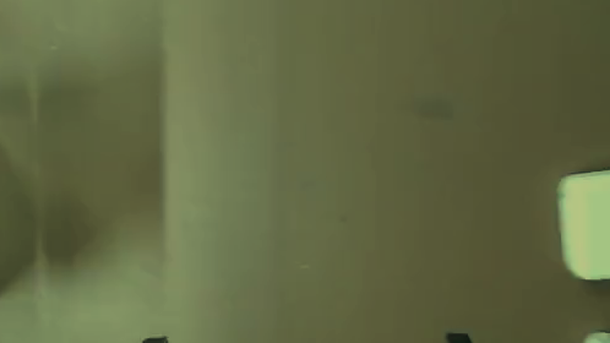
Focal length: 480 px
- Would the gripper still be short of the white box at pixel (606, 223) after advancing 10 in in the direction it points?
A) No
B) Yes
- B
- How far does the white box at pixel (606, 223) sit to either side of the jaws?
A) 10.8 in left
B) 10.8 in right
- B
